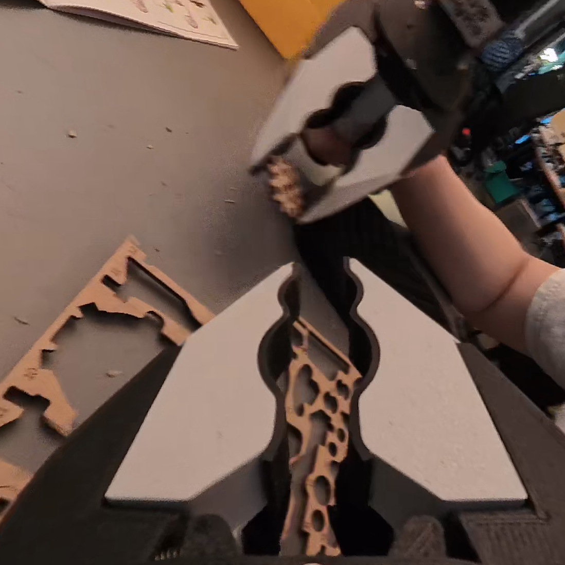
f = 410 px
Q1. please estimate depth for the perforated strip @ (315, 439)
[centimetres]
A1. 21.0 centimetres

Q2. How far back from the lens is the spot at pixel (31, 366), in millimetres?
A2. 137 millimetres

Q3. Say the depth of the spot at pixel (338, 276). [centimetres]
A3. 26.9 centimetres

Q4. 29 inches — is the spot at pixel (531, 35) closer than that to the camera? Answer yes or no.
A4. no

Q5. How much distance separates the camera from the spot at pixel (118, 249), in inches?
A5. 6.9 inches

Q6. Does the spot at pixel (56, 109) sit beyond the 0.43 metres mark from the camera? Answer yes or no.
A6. no

